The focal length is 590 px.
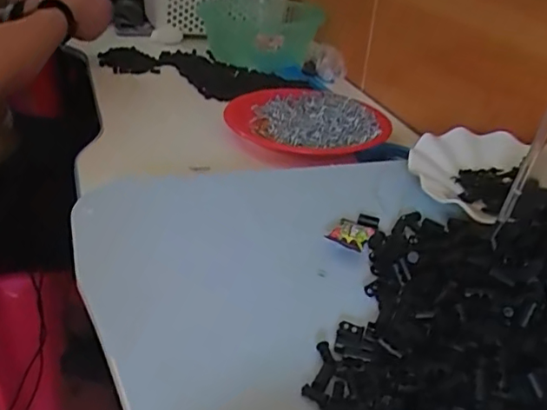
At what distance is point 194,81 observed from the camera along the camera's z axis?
39.16 inches

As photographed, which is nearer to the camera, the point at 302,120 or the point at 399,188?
the point at 399,188

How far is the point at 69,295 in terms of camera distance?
110.4cm

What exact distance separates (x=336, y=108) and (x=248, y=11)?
20.11 inches

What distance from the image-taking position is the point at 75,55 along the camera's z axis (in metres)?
1.095

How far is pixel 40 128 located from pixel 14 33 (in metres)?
0.221

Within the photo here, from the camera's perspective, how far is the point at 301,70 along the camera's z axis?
107.5 centimetres

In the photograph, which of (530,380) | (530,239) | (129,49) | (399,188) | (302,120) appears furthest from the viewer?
(129,49)

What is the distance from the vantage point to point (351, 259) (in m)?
0.466

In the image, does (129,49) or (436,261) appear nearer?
(436,261)

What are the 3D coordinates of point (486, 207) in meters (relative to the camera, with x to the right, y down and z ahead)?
(0.190, 0.002, 0.522)

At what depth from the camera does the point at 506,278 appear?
0.396 metres

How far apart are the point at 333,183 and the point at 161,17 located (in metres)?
0.817

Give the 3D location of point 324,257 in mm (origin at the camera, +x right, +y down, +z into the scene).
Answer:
(43, 44, 491)

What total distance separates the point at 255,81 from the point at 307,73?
100 mm

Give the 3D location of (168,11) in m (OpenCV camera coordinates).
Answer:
(-0.220, -0.407, 1.233)

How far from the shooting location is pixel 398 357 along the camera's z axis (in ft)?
1.183

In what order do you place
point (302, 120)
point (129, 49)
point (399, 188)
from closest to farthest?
point (399, 188) < point (302, 120) < point (129, 49)

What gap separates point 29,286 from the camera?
86.9 centimetres

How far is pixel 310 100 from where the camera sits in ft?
2.949

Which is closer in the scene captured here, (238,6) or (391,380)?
(391,380)

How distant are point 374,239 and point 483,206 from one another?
0.115 meters

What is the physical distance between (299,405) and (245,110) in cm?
62.6
